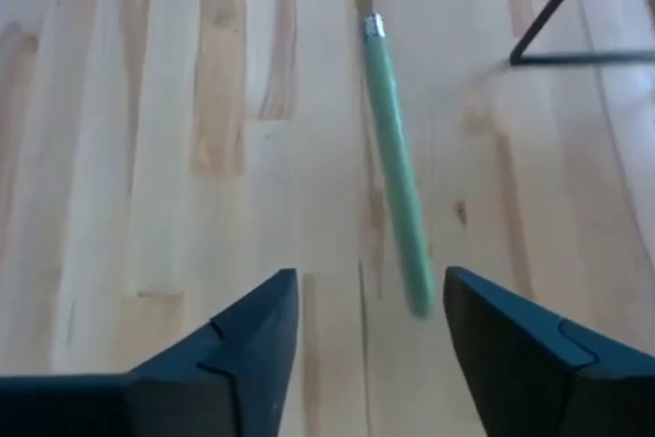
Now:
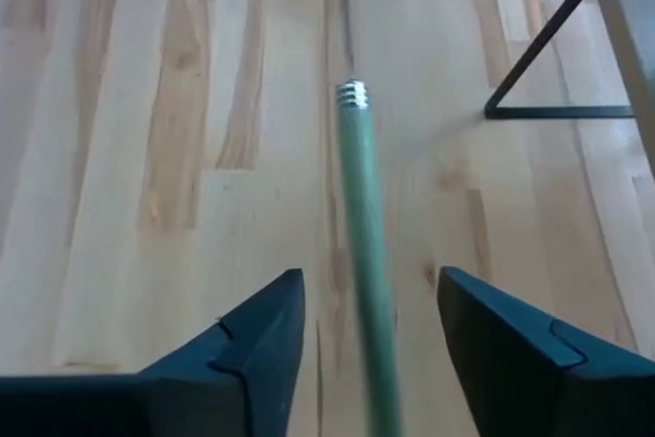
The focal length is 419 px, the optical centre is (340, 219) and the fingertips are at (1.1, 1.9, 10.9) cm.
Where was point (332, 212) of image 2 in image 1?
[368, 154]
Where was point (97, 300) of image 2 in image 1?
[160, 239]
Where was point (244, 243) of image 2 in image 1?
[289, 188]
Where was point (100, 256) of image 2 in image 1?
[159, 200]
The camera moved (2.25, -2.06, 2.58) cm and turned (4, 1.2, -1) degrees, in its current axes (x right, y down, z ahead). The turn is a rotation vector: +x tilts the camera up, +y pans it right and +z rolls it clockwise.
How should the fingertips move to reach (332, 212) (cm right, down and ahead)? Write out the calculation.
Same point in image 1: (368, 154)
Lens distortion: small
Without the rotation = (368, 154) rotated by (-4, -1.2, 1) degrees = (360, 184)
Disparity in x = 360 − 332 = 28 px
Pixels from centre = 360 − 340 = 20 px
Depth = (focal length × move right − pixels from centre × move ahead) ÷ disparity = (419 × 2.25 − 20 × 2.58) ÷ 28 = (942.75 − 51.6) ÷ 28 = 891.15 ÷ 28 = 31.8 cm
Right of the camera = (x − centre x) × depth ÷ focal length = (332 − 340) × 31.8 ÷ 419 = -0.6 cm
Down from the camera = (y − centre y) × depth ÷ focal length = (212 − 219) × 31.8 ÷ 419 = -0.5 cm
Offset = (right, down, depth) − fingertips = (-0.6, -0.5, 31.8) − (1.1, 1.9, 10.9) = (-1.7, -2.4, 20.9) cm
Would closing now pinch that exact spot? no
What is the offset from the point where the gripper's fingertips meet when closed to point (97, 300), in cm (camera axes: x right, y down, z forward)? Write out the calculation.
Same point in image 1: (160, 239)
Lens distortion: small
Without the rotation = (160, 239) rotated by (-4, -1.2, 1) degrees = (148, 266)
Disparity in x = 148 − 97 = 51 px
Pixels from centre = 148 − 340 = -192 px
Depth = (focal length × move right − pixels from centre × move ahead) ÷ disparity = (419 × 2.25 − (-192) × 2.58) ÷ 51 = (942.75 − (-495.36)) ÷ 51 = 1438.11 ÷ 51 = 28.2 cm
Right of the camera ≈ -16.5 cm
Down from the camera ≈ 5.5 cm
Offset = (right, down, depth) − fingertips = (-16.5, 5.5, 28.2) − (1.1, 1.9, 10.9) = (-17.6, 3.6, 17.3) cm
Would closing now pinch that exact spot? no
